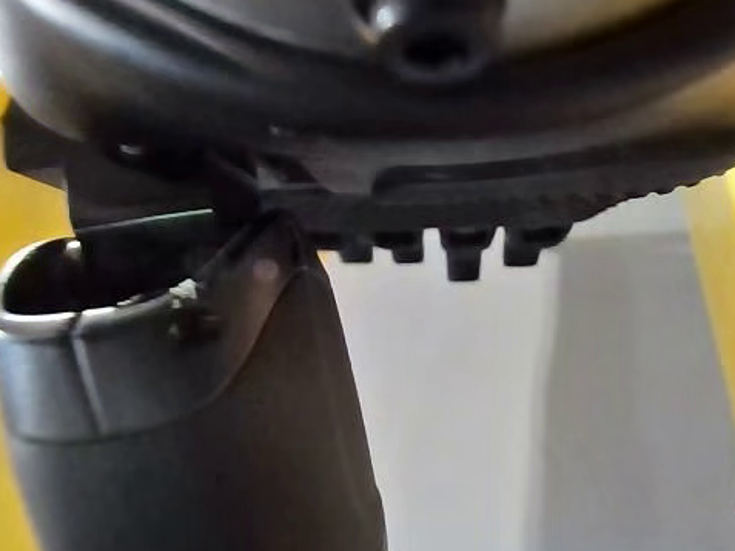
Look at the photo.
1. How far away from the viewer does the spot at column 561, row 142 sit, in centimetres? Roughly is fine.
6
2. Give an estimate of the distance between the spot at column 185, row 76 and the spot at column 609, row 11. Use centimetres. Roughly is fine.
5
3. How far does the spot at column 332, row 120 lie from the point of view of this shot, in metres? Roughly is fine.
0.06
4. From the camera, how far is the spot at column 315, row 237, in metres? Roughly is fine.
0.08
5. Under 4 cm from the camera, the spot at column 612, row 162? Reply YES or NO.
NO
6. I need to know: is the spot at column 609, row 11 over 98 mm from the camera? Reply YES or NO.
NO
